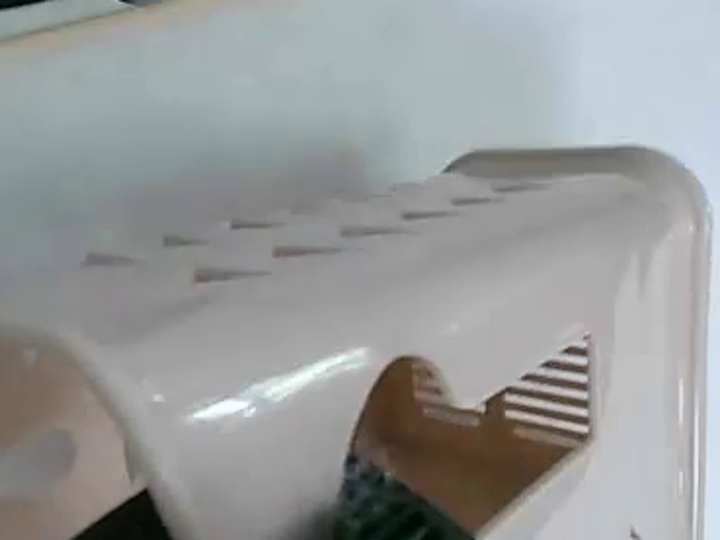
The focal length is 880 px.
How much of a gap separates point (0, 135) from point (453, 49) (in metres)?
0.141

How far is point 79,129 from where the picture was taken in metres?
0.258

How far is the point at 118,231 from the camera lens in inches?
10.27

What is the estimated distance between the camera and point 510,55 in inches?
11.47

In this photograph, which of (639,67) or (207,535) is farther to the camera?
(639,67)

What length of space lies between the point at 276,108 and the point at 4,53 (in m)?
0.080

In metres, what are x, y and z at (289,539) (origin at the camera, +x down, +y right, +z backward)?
(0.034, -0.009, -0.111)

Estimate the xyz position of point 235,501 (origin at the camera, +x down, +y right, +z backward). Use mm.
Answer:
(28, -15, -104)

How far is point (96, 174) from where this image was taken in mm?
260

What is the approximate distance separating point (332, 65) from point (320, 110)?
1.4 centimetres

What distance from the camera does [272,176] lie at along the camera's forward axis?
0.273 meters

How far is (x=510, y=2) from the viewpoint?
0.291 m

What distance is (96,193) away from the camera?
0.260 m

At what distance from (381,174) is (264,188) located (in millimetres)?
37

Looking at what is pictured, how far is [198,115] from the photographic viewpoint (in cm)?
26.7
